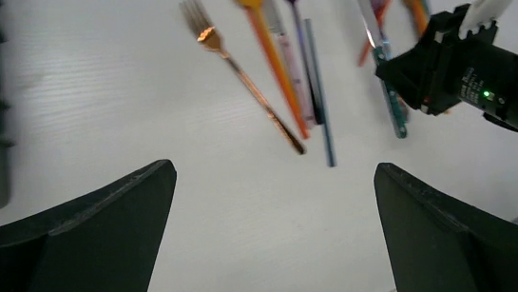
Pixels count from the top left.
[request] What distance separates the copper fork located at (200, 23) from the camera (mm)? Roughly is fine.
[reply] 400 mm.
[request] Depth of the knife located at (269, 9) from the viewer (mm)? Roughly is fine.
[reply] 443 mm.
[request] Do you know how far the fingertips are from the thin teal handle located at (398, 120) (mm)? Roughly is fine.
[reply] 379 mm.
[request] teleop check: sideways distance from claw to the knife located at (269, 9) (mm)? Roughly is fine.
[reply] Left by 19 mm.
